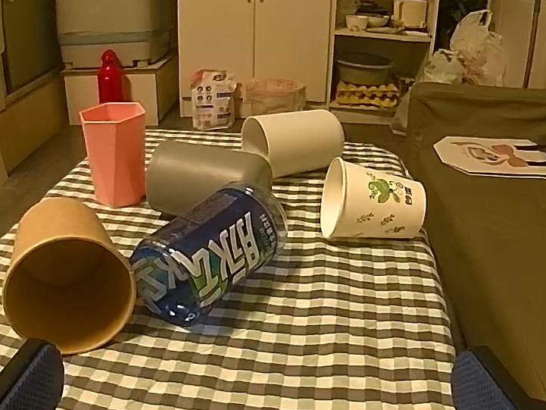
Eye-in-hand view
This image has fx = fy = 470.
which way does the pink cup near 114,129 need to move to get to the white cup near 363,201? left or right?
[A] left [B] right
B
Relative to the blue bottle near 198,256, where is the white cup near 363,201 along the camera's left/right, up/down and forward/back axes?
[A] right: 124 millimetres; down: 36 millimetres; forward: 88 millimetres [B] left: 124 millimetres; down: 36 millimetres; forward: 88 millimetres [C] right: 124 millimetres; up: 36 millimetres; forward: 88 millimetres [D] left: 124 millimetres; up: 36 millimetres; forward: 88 millimetres
C
With the gripper camera view in mind, would the white cup near 363,201 be narrower than 80 millimetres?
[A] Yes [B] No
A
